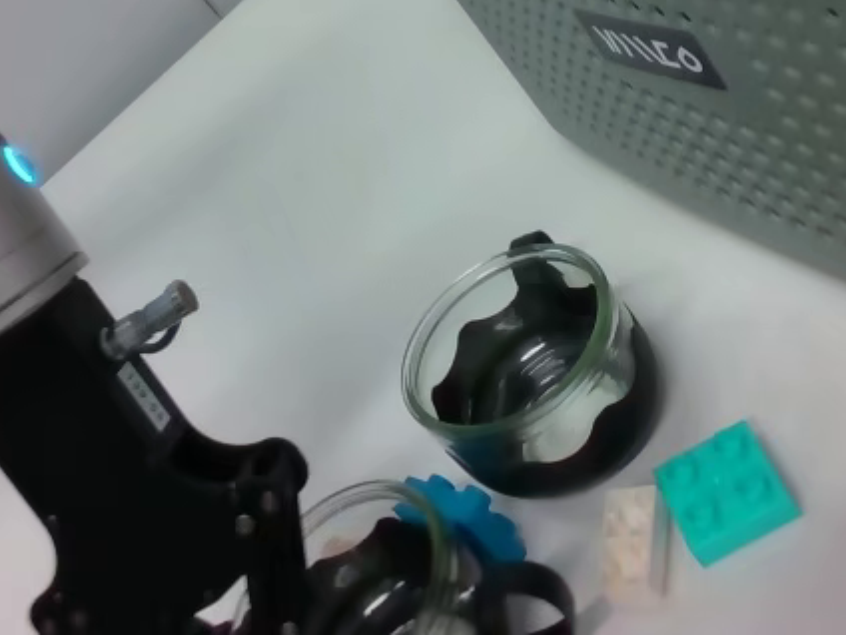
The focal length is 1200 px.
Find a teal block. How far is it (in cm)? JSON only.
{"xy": [725, 494], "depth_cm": 34.3}
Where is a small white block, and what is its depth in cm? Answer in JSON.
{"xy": [635, 520], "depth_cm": 35.5}
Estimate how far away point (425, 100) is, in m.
0.597
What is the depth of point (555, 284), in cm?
40.5
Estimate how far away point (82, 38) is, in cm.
84.2
